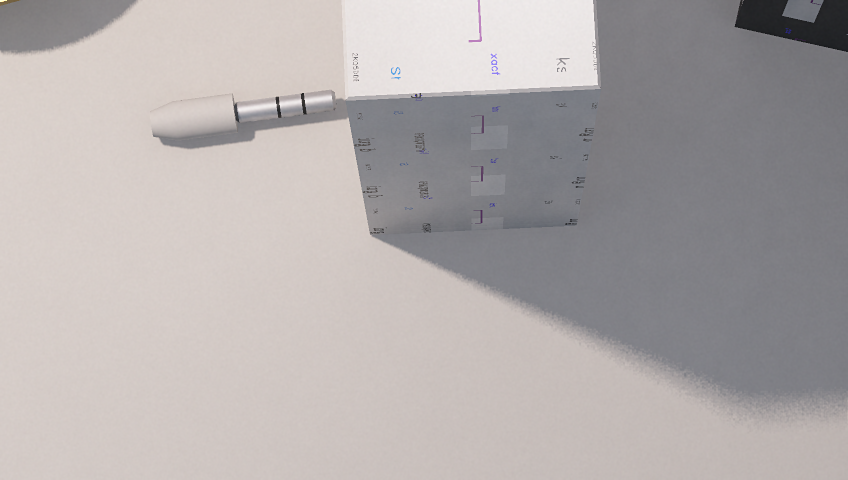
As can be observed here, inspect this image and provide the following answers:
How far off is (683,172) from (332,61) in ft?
0.360

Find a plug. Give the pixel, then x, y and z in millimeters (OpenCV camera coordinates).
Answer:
(228, 113), at (-57, -37, 842)

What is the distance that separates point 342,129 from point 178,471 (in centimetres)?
11.2

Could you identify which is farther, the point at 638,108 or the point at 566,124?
the point at 638,108

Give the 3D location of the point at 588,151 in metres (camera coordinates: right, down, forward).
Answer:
(0.043, -0.023, 0.748)

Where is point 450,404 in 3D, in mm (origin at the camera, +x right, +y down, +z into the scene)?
(8, 48, 836)

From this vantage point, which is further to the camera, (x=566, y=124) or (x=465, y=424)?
(x=465, y=424)

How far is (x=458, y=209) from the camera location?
0.814 metres

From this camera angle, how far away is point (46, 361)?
2.757ft

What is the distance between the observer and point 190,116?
33.14 inches

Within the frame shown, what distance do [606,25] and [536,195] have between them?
81mm

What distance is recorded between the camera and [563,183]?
0.786 m

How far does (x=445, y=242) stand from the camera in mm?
845

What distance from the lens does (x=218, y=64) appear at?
85.7 centimetres

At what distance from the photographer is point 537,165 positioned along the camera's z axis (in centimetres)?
76.2

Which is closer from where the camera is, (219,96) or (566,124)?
(566,124)

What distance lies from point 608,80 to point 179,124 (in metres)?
0.128

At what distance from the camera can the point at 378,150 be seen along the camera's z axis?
2.416ft
